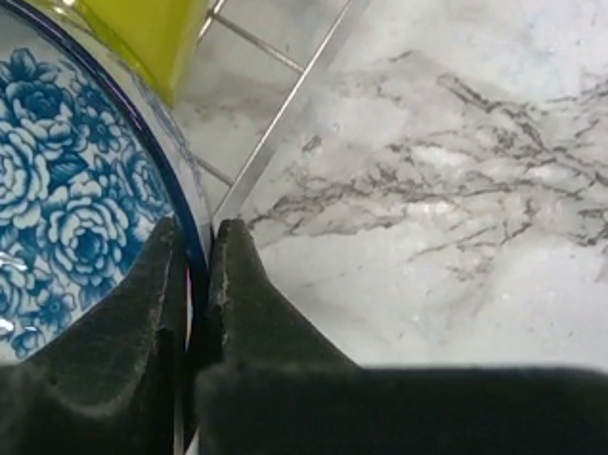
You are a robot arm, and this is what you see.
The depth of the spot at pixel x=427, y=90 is 26 centimetres.
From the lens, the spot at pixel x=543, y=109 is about 26 centimetres away.
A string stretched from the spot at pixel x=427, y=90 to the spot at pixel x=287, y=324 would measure 18 centimetres.
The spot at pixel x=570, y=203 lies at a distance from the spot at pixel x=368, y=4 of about 10 centimetres.
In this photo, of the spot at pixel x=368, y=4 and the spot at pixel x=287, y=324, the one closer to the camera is the spot at pixel x=287, y=324.
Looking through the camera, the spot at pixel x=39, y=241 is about 18 centimetres away.
